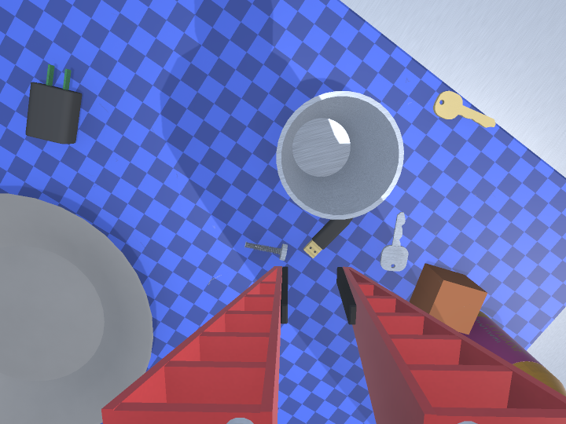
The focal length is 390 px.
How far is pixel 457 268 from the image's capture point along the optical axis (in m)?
0.362

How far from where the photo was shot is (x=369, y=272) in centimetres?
36.0

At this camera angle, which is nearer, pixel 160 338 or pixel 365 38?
pixel 365 38

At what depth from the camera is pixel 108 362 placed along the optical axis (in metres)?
0.362

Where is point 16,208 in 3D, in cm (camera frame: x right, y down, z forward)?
(-21.5, -0.3, 31.9)

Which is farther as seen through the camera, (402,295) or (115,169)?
(402,295)

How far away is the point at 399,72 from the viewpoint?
322 mm

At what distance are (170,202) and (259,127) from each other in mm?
100

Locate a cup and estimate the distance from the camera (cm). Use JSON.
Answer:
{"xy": [339, 155], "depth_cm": 33.2}

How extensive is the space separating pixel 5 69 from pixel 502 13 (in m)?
1.090

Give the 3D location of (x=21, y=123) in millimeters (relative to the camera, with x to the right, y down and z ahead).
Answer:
(-213, -72, 322)

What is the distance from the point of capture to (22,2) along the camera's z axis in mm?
302

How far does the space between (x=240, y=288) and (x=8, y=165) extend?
221mm

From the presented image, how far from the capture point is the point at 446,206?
349 millimetres

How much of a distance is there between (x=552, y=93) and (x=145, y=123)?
43.55 inches

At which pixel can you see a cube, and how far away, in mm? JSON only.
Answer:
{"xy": [448, 297], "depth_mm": 325}

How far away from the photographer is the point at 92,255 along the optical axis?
336 millimetres

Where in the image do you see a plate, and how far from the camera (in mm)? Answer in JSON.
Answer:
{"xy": [65, 316], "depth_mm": 357}

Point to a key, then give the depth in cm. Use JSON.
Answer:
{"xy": [395, 250], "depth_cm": 35.3}

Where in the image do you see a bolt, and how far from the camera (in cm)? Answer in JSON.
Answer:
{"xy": [270, 249], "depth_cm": 34.2}

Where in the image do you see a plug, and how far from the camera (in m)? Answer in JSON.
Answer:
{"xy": [325, 235], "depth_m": 0.342}

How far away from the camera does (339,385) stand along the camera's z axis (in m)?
0.386

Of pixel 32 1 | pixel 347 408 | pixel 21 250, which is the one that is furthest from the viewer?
pixel 347 408
